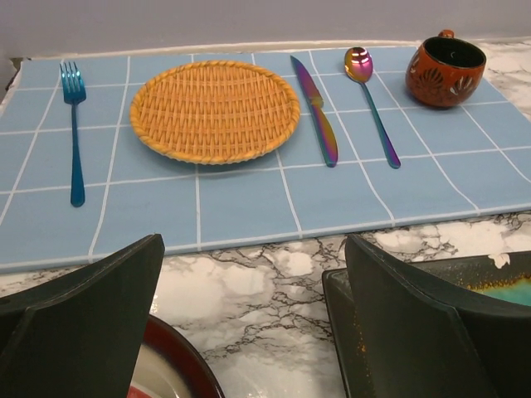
Is the red-rimmed plate at column 170, row 369 positioned to the left of the end effector? Return JSON. Answer: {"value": true}
Does moving the red-rimmed plate at column 170, row 369 to where the fork at column 75, row 93 is mean moving it farther from the camera or closer to the camera? Return JSON. Answer: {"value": "farther"}
Which is it in the photo: is the red-rimmed plate at column 170, row 369 to the left or to the right of the fork at column 75, row 93? Return JSON. Answer: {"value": "right"}
Regarding the picture, is the red-rimmed plate at column 170, row 369 down or up from the fork at column 75, row 93? Return JSON. Answer: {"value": "down"}
